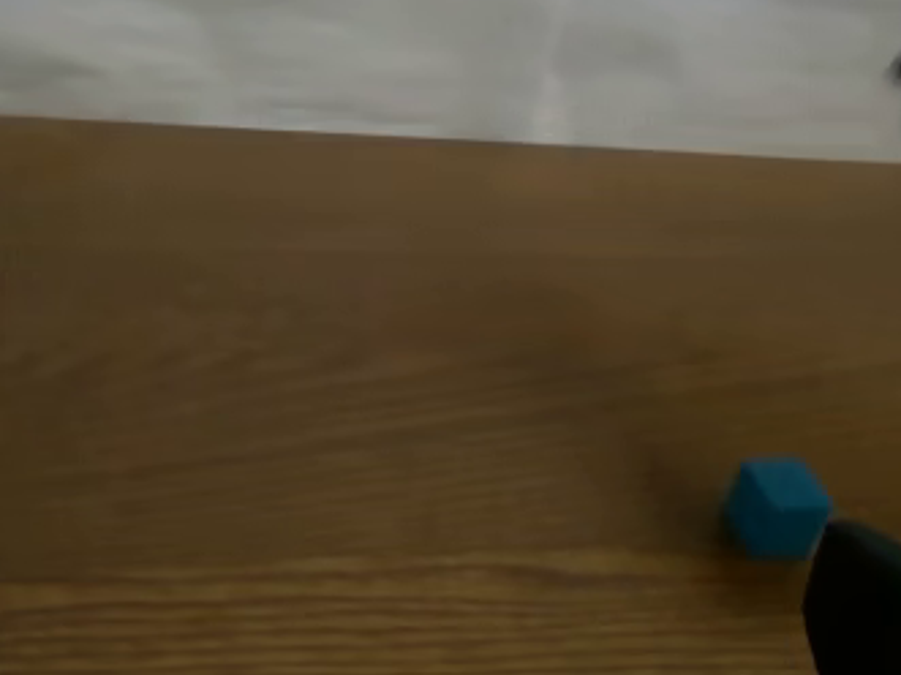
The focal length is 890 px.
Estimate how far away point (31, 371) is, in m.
0.382
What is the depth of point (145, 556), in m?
0.307
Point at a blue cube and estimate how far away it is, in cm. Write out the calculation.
Pixel: (777, 507)
Edge pixels: (774, 555), (783, 458)
Size in the image = sqrt((783 - 774)**2 + (555 - 458)**2) = 97 px
Real size ~ 3.8 cm
Distance = focal length * real size / size in the image = 890 * 3.8 / 97 = 34.9 cm
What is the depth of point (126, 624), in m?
0.283
